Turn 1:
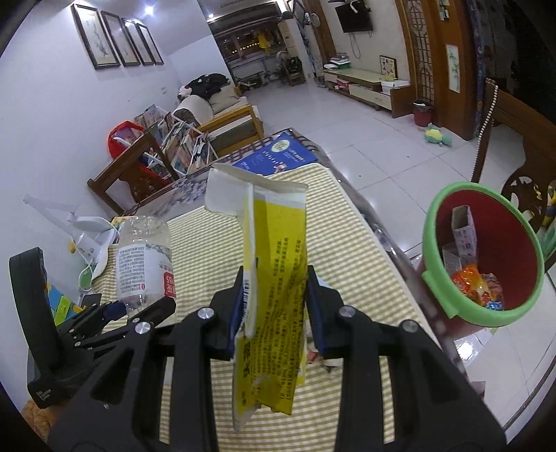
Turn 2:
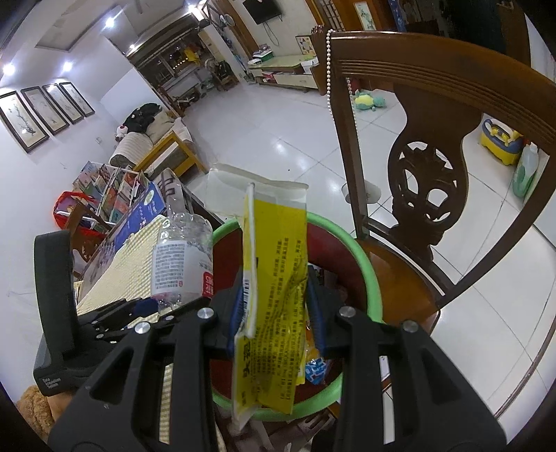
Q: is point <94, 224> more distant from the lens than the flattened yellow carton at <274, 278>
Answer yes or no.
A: Yes
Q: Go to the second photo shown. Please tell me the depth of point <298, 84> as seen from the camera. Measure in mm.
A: Point <298, 84> lies at roughly 2245 mm from the camera.
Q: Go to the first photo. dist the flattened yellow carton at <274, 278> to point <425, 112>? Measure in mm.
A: The actual distance between the flattened yellow carton at <274, 278> and point <425, 112> is close to 2381 mm.
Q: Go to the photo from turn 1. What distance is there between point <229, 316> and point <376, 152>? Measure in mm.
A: From point <229, 316> to point <376, 152> it is 1927 mm.
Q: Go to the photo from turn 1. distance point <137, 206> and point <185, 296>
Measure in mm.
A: The Euclidean distance from point <137, 206> to point <185, 296> measures 572 mm.
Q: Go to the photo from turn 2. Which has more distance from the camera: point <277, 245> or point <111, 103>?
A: Of point <111, 103> and point <277, 245>, the one with the larger depth is point <111, 103>.
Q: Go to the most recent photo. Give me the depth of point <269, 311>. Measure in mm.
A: Point <269, 311> has a depth from the camera of 96 mm.
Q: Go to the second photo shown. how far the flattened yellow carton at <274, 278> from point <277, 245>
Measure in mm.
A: The distance of the flattened yellow carton at <274, 278> from point <277, 245> is about 16 mm.
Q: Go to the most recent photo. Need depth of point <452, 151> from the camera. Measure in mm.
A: The camera depth at point <452, 151> is 208 mm.
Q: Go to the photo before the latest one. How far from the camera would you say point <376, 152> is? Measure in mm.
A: Relative to the camera, point <376, 152> sits at a depth of 1674 mm.
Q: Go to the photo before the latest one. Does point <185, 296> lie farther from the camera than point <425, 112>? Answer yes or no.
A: No
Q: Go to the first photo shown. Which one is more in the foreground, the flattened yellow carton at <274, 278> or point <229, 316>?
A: Of the flattened yellow carton at <274, 278> and point <229, 316>, the lower depth value goes to point <229, 316>.
